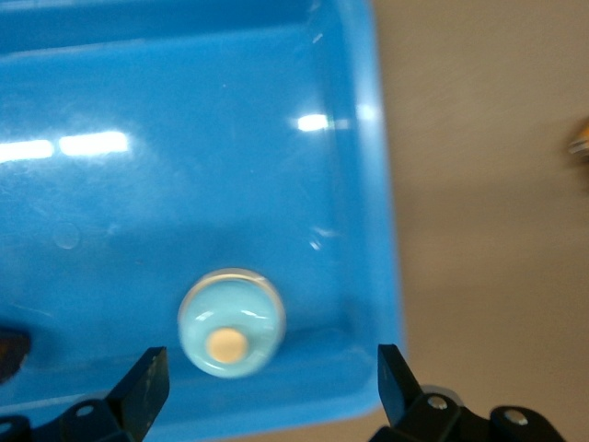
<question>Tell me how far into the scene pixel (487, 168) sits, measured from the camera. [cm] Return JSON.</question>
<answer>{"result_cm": 24}</answer>
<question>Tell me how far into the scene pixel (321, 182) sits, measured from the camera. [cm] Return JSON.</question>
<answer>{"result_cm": 23}</answer>
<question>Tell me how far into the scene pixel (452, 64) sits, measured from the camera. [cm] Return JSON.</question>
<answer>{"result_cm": 23}</answer>
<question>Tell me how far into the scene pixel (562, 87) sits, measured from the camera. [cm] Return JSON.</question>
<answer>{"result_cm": 23}</answer>
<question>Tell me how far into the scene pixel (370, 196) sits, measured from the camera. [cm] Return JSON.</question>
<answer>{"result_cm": 20}</answer>
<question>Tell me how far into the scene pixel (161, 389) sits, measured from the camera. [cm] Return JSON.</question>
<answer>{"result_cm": 14}</answer>
